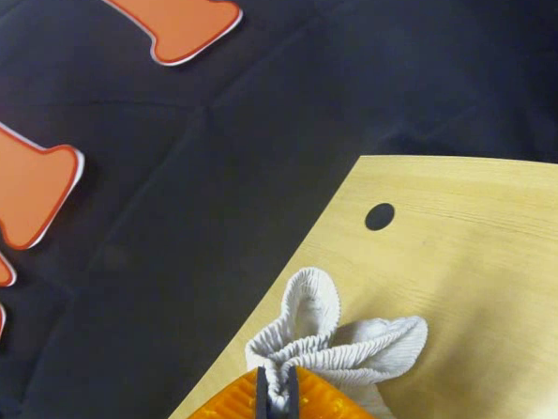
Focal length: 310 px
how far away is the surface at (517, 162) from the camera in this shot
Round it.

32 centimeters.

Now find how far the surface at (228, 241) is from the surface at (40, 200). Round it.

29 centimeters.

Find the distance between the surface at (432, 124) and the camera. Round it.

58 centimeters.

Where along the depth axis is the surface at (191, 101), counting from the camera? Round it.

39 centimeters.

what is distance between the surface at (191, 101) and the surface at (410, 92)
Round it.

45 centimeters.

Please determine how far apart the surface at (524, 170) and the surface at (432, 124) are. Round it.

32 centimeters.

